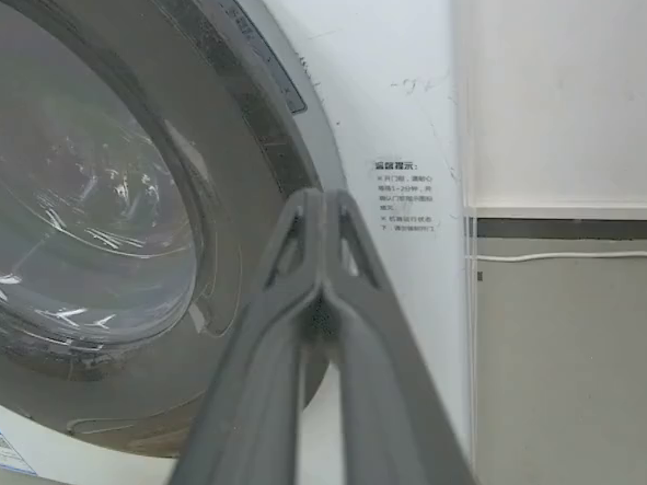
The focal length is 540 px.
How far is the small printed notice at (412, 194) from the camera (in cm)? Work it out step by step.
Actual size ≈ 3.0 cm
Edge pixels: (376, 196), (433, 194)
Size in pixels = √((433 − 376)² + (196 − 194)²) = 57 px
Distance = focal length × actual size / size in pixels = 540 × 3.0 / 57 = 28.4 cm
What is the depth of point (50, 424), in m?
0.463
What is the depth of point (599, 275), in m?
0.830
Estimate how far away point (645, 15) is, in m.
0.691
